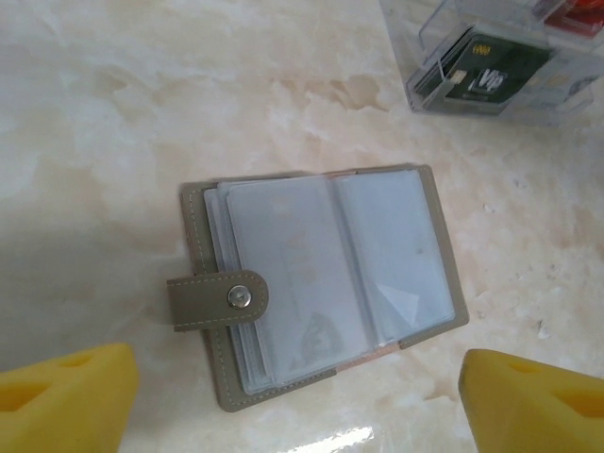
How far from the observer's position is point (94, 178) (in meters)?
0.160

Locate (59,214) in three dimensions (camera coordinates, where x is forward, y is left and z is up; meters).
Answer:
(0.151, 0.097, 0.006)

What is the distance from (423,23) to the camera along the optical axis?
0.965 ft

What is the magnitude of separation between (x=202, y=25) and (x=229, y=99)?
0.045m

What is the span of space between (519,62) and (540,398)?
268 mm

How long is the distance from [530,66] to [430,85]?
0.264ft

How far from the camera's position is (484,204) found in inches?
10.73

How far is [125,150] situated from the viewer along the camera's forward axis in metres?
0.168

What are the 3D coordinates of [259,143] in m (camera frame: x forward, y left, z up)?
(0.201, 0.020, 0.046)

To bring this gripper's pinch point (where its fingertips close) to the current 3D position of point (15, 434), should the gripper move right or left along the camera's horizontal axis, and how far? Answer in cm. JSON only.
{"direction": "left", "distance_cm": 4.4}

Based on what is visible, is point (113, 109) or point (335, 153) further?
point (335, 153)

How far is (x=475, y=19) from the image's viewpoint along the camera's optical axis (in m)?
0.230

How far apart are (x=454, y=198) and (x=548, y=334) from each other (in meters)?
0.123

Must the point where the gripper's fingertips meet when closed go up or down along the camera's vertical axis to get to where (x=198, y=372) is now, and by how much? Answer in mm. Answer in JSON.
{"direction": "down", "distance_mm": 27}

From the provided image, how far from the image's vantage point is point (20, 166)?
14.9 cm

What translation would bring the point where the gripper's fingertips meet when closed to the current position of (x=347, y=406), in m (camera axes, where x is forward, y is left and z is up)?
(0.091, -0.025, -0.054)

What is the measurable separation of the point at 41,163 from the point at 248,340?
0.376 ft

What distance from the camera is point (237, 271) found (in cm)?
15.7

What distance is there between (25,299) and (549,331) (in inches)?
12.62

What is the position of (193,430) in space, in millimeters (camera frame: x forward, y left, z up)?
(152, 42, -83)

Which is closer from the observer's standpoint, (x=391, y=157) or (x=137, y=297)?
(x=137, y=297)

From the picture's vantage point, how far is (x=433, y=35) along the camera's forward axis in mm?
245

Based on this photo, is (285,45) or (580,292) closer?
(285,45)

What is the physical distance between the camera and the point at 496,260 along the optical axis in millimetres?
263

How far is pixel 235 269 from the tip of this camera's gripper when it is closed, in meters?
0.083

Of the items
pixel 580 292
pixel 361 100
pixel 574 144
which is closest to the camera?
pixel 361 100

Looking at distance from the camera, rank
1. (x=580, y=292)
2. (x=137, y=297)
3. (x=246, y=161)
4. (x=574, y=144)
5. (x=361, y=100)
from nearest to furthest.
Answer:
(x=137, y=297)
(x=246, y=161)
(x=361, y=100)
(x=580, y=292)
(x=574, y=144)
